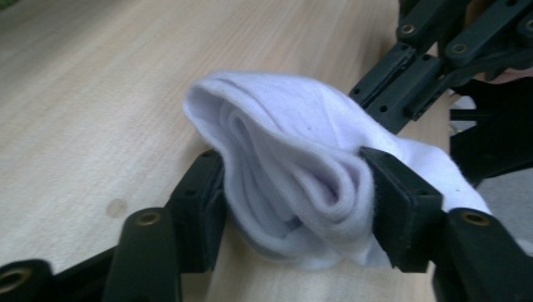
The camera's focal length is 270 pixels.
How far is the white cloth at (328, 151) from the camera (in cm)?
8.8
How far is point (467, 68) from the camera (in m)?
0.110
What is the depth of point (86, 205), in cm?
8.8
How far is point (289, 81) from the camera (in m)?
0.088
